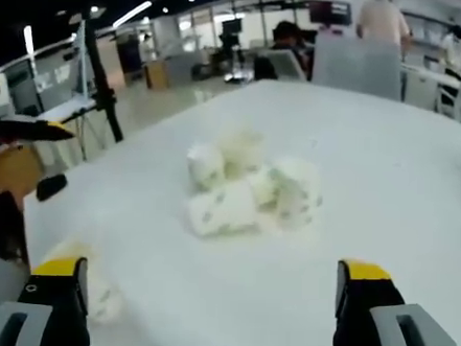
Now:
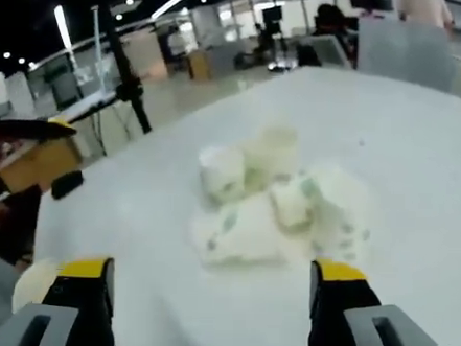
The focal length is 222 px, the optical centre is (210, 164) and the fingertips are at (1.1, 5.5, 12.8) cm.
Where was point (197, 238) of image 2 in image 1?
[194, 213]
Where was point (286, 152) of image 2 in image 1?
[254, 149]
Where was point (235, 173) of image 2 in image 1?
[217, 164]
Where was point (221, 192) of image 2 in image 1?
[207, 180]
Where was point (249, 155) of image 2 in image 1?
[225, 151]
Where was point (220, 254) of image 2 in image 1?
[213, 224]
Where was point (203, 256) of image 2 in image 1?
[199, 227]
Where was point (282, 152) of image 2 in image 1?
[251, 149]
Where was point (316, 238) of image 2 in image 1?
[282, 209]
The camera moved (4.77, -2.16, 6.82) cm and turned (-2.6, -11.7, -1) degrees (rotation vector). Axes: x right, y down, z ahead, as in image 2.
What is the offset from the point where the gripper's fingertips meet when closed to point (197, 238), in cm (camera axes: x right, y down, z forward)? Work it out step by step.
Match in image 1: (194, 213)
Lens distortion: small
Without the rotation = (194, 213) rotated by (2.6, 11.7, 1) degrees = (239, 203)
Shift in x = 239 - 197 = 42 px
Pixels from centre = 239 - 210 = 29 px
Depth = (focal length × move right - pixels from centre × move ahead) / shift = (222 × 4.77 - 29 × 6.82) / 42 = (1058.94 - 197.78) / 42 = 861.16 / 42 = 20.5 cm
Right of the camera ≈ -1.3 cm
Down from the camera ≈ 7.2 cm
Offset = (right, down, depth) - fingertips = (-1.3, 7.2, 20.5) - (1.1, 5.5, 12.8) = (-2.4, 1.7, 7.7) cm
Between the fingers? no
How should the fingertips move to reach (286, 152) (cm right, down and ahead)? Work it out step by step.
Match in image 1: (254, 149)
Lens distortion: too large to triangulate
Depth ≈ 23.3 cm
Right of the camera ≈ 8.4 cm
Down from the camera ≈ -1.4 cm
Offset = (right, down, depth) - fingertips = (8.4, -1.4, 23.3) - (1.1, 5.5, 12.8) = (7.3, -6.9, 10.5) cm
Between the fingers? no
